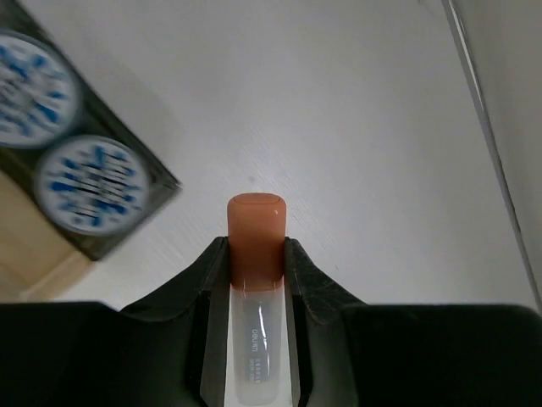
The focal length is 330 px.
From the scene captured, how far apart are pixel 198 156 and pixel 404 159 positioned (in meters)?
0.246

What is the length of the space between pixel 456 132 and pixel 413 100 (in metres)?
0.084

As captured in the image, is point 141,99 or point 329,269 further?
point 329,269

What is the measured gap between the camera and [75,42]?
0.253m

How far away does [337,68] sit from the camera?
342 mm

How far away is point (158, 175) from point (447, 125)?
362 mm

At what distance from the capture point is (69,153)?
0.200 meters

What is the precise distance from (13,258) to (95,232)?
9.6 centimetres

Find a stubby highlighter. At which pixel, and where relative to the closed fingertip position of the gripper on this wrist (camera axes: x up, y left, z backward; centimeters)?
(256, 242), offset (0.2, 0.1, 1.4)

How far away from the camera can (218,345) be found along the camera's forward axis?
0.097 m

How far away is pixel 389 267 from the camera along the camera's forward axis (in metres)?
0.426

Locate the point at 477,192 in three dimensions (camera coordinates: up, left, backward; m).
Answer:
(0.022, -0.287, -0.463)

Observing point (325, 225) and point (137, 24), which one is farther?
point (325, 225)

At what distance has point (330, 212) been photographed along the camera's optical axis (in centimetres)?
37.4

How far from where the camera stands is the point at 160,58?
0.910 ft

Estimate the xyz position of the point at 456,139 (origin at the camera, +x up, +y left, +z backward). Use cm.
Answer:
(8.9, -23.8, -42.7)

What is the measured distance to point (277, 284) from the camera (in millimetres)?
146

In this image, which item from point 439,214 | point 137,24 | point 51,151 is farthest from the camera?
point 439,214
